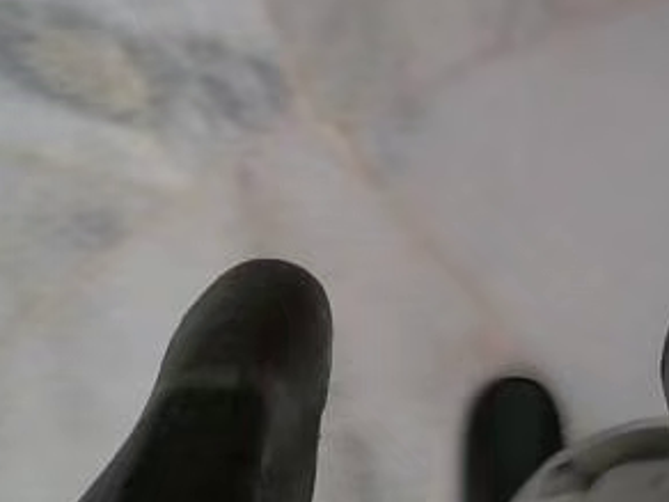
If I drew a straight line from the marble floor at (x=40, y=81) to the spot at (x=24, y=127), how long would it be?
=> About 3.6 centimeters.
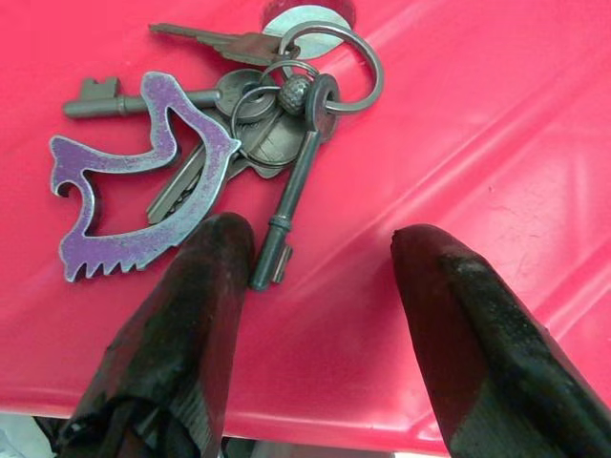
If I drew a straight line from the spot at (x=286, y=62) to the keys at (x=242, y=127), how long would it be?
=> About 2.3 centimeters.
